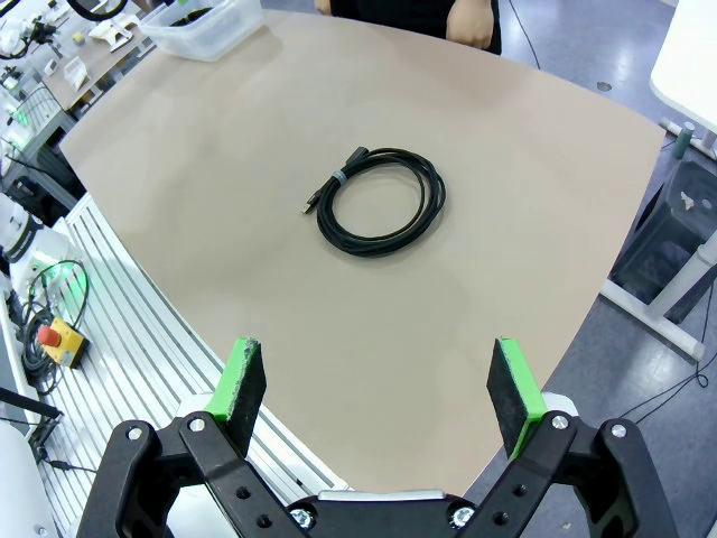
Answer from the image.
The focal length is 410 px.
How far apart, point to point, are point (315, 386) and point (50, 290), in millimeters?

roughly 808 millimetres

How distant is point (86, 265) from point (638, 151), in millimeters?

roughly 1083 millimetres

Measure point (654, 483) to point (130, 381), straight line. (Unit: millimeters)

roughly 755 millimetres

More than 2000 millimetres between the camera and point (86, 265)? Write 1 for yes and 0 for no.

0

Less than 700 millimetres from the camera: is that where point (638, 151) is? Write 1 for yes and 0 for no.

1

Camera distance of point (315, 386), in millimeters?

roughly 401 millimetres

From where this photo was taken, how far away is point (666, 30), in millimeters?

roughly 1660 millimetres

